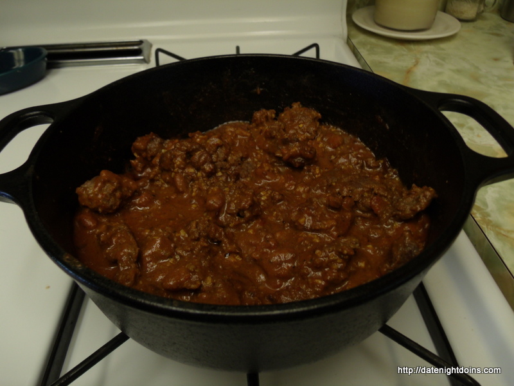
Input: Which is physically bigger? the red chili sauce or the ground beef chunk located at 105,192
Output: The red chili sauce.
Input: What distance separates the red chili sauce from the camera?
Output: 11.8 inches.
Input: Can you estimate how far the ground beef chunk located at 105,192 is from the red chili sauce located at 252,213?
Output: 3.5 inches.
